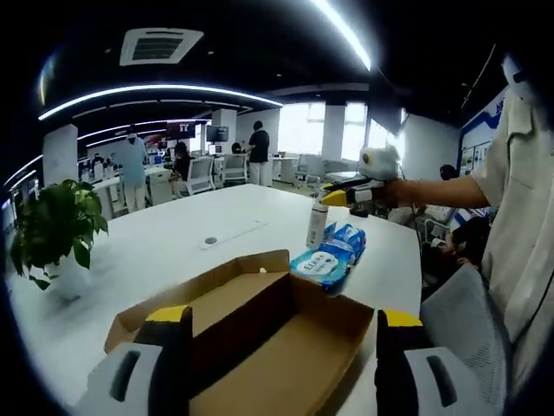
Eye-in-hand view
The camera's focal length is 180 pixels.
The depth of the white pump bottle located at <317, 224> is 346 millimetres.
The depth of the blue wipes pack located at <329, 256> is 432 millimetres.
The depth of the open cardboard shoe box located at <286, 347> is 245 millimetres.
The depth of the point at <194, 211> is 759 millimetres.
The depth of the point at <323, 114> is 4119 millimetres.
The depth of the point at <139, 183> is 1919 millimetres.
